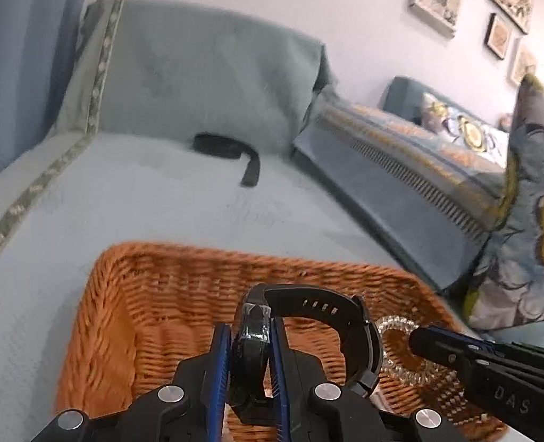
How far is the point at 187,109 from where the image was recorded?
0.915 m

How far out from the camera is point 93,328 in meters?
0.153

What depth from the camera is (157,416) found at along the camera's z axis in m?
0.062

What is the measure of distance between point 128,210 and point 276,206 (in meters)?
0.261

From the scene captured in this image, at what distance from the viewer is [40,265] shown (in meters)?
0.266

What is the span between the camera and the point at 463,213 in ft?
1.567

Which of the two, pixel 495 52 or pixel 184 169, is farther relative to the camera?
pixel 495 52

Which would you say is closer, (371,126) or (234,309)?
(234,309)

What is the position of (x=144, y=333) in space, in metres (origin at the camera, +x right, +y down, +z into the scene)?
(-0.095, 0.083, 0.222)

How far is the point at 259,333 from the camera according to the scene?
0.348 ft

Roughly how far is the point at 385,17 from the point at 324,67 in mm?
431

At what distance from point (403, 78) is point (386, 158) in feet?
2.594

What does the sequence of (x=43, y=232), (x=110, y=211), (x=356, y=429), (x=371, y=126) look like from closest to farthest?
(x=356, y=429), (x=43, y=232), (x=110, y=211), (x=371, y=126)

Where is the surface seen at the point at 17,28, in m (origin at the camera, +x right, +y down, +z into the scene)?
(-0.497, -0.409, 0.423)

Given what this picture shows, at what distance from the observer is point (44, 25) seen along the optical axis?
0.615 meters

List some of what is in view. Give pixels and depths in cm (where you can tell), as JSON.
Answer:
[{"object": "black band", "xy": [230, 150]}, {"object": "black wristwatch", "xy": [319, 317], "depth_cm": 14.8}, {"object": "orange wicker basket", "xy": [124, 317], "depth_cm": 20.9}]

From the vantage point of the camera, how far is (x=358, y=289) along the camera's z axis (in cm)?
29.2

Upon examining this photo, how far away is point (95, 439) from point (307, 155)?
0.941 metres
